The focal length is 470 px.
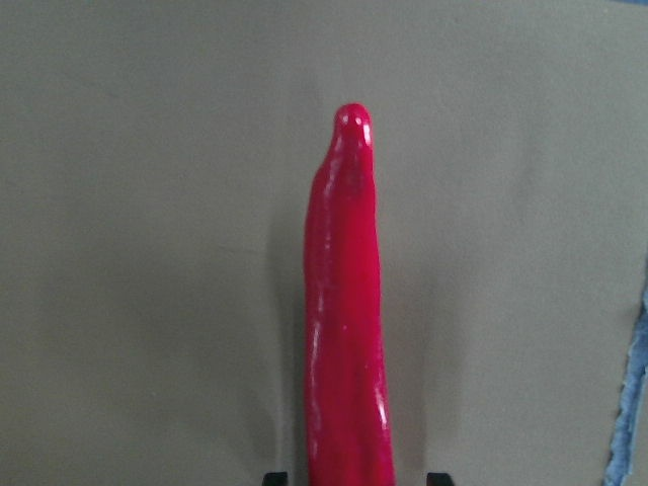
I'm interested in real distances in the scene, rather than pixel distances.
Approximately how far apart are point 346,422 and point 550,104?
128 mm

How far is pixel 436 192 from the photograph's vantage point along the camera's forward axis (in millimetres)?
163

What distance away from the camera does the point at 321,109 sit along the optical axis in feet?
0.547

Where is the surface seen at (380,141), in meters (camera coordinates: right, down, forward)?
(0.020, -0.037, 0.165)

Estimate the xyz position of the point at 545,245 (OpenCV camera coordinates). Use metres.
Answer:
(0.076, 0.000, 0.163)

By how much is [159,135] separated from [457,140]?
105mm

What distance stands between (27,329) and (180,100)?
0.100 metres

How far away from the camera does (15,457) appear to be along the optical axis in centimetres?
17.0

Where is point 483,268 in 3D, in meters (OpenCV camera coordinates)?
(0.055, 0.008, 0.163)

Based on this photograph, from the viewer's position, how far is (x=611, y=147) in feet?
0.532

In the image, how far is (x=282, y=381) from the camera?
16.7 cm

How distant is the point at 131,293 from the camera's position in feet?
0.556

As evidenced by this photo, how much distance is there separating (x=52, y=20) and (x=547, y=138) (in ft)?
0.598

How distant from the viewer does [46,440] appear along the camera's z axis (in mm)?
170

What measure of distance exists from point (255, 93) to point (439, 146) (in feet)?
0.222

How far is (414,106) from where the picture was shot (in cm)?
16.4

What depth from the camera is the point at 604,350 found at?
0.163 meters

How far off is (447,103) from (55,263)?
0.496 ft
